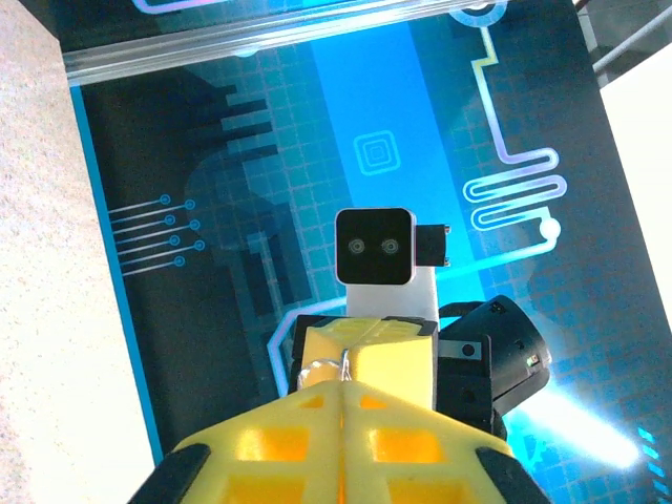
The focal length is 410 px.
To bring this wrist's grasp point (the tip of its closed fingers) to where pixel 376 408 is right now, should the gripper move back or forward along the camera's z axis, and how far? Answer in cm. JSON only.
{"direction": "back", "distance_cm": 1.7}

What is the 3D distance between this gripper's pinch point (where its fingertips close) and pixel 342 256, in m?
0.132

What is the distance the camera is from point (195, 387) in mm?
682

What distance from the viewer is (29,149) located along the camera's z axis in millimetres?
490

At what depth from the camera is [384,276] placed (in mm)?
217

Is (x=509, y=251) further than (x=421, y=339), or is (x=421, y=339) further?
(x=509, y=251)

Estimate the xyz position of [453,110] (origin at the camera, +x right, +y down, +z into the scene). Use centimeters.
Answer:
(22.0, -26.4, 76.5)

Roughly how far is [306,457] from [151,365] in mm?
704

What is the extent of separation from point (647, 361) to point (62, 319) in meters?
0.953

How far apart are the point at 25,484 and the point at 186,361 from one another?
330mm

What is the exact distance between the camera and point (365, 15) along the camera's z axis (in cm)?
74.9

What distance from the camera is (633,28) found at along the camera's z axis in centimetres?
251.9

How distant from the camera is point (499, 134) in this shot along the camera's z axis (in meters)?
0.768

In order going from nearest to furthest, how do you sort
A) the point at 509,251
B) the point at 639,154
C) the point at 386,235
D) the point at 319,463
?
the point at 319,463 → the point at 386,235 → the point at 509,251 → the point at 639,154

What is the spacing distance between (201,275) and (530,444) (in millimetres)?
658

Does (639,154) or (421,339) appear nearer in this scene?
(421,339)

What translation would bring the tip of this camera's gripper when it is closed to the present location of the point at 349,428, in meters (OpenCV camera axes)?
(0.001, -0.005, -0.025)

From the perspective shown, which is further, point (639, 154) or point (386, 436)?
point (639, 154)

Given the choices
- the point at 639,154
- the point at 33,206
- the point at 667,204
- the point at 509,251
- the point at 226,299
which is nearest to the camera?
the point at 33,206

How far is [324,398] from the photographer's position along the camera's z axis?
80 millimetres

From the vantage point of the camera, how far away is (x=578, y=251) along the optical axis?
761mm

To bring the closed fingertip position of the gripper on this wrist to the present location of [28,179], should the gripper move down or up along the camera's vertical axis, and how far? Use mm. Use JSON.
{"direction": "up", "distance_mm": 119}

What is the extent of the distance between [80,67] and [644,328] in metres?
1.110

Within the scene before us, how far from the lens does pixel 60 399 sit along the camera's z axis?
430mm

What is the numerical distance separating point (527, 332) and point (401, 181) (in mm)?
519

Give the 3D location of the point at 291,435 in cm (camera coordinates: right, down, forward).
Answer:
(-0.8, 3.2, 7.0)

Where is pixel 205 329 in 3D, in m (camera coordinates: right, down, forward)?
(-0.222, 0.132, 0.693)
